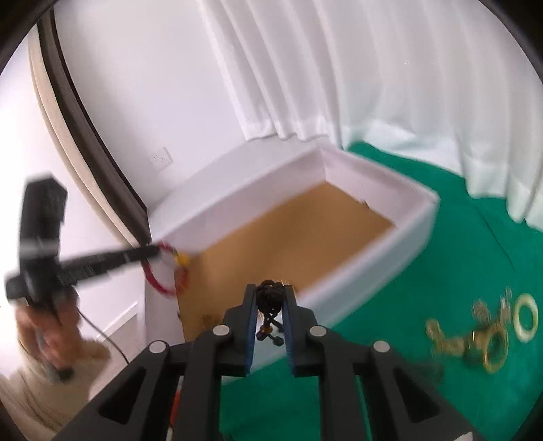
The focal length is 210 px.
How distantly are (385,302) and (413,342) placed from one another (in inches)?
2.86

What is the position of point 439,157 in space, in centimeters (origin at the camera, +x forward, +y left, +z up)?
(37.3, -42.9, 19.2)

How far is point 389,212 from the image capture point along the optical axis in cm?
33.8

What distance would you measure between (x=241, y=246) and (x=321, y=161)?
0.275 meters

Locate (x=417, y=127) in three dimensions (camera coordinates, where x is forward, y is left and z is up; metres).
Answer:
(0.371, -0.365, 0.262)

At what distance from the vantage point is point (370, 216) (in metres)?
0.379

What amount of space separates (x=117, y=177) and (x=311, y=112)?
2.806 feet

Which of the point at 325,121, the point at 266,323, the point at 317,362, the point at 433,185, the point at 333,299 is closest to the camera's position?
the point at 317,362

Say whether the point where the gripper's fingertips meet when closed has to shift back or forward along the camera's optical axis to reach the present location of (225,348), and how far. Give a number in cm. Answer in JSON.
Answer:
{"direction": "back", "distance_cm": 5.9}

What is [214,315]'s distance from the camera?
0.340m

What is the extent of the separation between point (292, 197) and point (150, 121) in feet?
2.485

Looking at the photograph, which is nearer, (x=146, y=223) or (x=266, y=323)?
(x=266, y=323)

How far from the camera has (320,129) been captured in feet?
2.404

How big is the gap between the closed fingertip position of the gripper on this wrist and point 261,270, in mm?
254

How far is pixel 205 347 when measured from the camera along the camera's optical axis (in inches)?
2.60

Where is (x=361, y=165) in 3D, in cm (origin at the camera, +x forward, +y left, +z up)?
(34.8, -16.9, 12.4)

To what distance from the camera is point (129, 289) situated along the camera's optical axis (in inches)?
43.33

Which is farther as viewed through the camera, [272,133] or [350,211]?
[272,133]

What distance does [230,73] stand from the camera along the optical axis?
0.701 meters

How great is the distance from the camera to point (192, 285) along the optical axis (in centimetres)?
41.1

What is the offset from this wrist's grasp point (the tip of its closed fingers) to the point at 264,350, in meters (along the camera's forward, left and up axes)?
(0.094, 0.008, -0.107)

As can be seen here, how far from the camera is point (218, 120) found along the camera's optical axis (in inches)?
35.03

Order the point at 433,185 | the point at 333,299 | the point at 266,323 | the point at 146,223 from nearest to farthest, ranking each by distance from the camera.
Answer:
the point at 266,323, the point at 333,299, the point at 433,185, the point at 146,223

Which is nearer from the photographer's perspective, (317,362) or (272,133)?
(317,362)

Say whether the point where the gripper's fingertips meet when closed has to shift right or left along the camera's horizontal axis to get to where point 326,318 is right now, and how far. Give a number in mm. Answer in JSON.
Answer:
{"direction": "right", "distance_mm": 69}

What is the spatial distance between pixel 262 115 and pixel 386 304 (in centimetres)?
90.6

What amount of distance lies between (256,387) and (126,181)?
0.981 m
